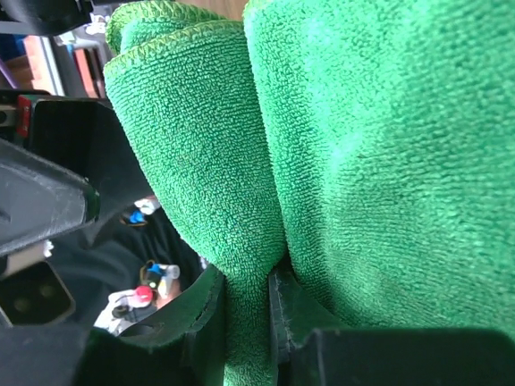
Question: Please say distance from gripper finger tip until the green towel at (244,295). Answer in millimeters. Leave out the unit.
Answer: 31

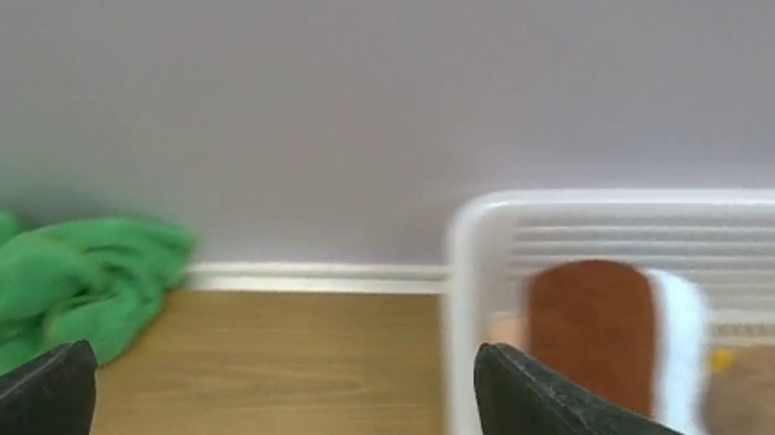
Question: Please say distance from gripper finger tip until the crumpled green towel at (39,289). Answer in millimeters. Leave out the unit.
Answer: 353

